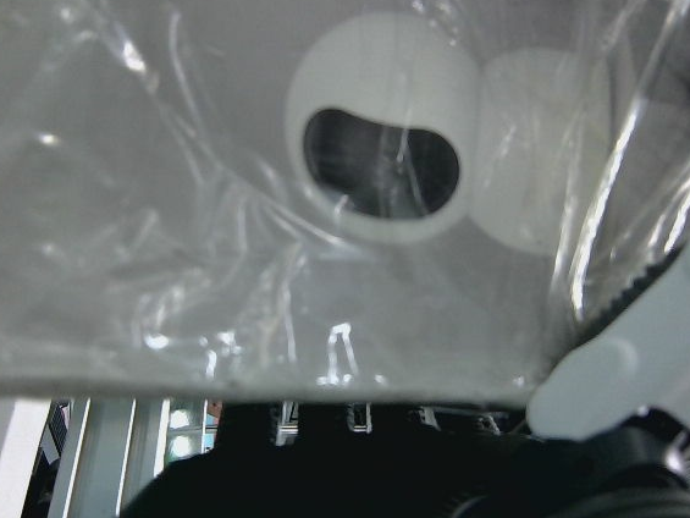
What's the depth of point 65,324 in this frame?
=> 203 mm.
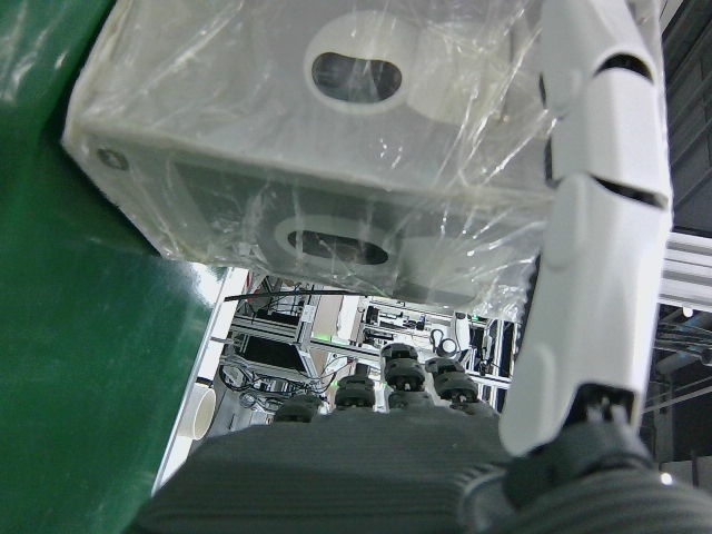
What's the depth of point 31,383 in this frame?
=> 146 mm.
